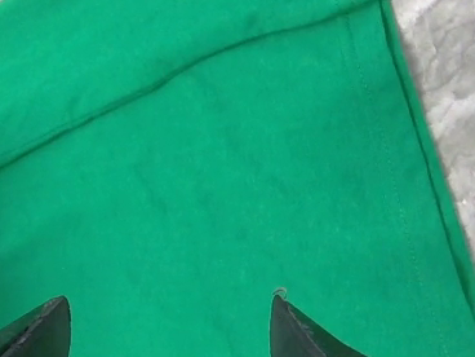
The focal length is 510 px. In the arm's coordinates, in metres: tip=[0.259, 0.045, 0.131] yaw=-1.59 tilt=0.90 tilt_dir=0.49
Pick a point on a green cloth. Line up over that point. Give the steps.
Green cloth: pixel (177, 131)
Going straight down, the gripper lands at: (305, 261)
Gap right in the picture ≈ -0.074 m
Gap up in the picture ≈ 0.068 m
Picture right, in the arm's axes = (cos(yaw), sin(yaw)) = (cos(-1.59), sin(-1.59)) = (-0.019, -1.000)
Picture up, in the arm's axes = (-sin(yaw), cos(yaw)) = (1.000, -0.019)
Move = gap right × picture right + gap up × picture up = -0.074 × (-0.019, -1.000) + 0.068 × (1.000, -0.019) = (0.069, 0.073) m
Goal = tip + move = (0.259, 0.045) + (0.069, 0.073) = (0.328, 0.118) m
Distance to move = √(0.069² + 0.073²) = 0.100 m
Lined up before the move (within 0.02 m)? 0.100 ≥ 0.02, so no
